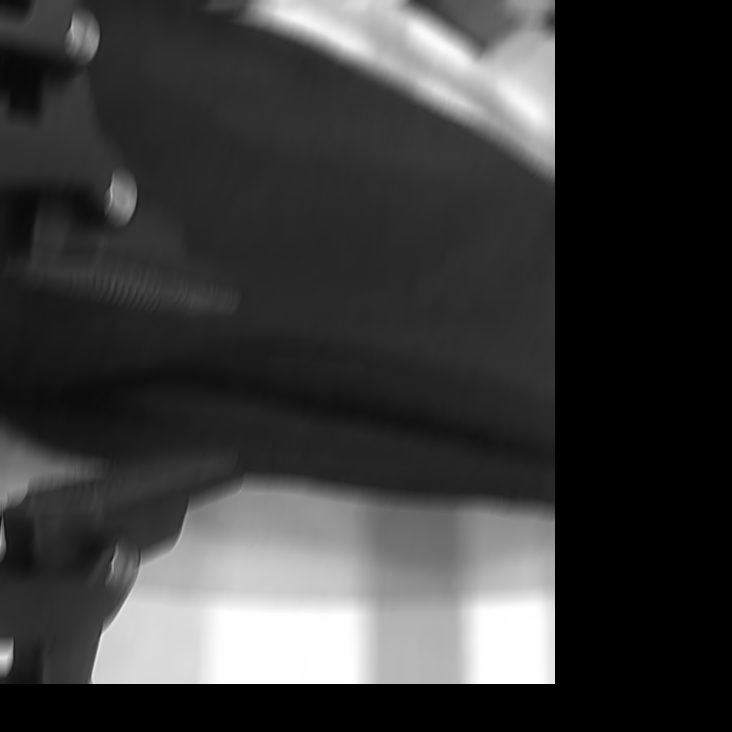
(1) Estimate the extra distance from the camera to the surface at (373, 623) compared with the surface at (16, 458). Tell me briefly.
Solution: Roughly 1.4 in.
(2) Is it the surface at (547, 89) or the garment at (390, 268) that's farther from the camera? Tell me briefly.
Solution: That's the surface at (547, 89).
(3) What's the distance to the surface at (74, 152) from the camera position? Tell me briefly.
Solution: Close to 2.8 in.
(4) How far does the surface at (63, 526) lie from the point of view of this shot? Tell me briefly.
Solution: Approximately 2.7 in.
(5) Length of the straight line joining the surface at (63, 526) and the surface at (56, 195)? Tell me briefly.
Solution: It comes to 1.8 in.
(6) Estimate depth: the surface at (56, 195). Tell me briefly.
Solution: I'd estimate 2.8 in.
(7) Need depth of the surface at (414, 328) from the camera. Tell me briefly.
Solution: About 9.1 in from the camera.
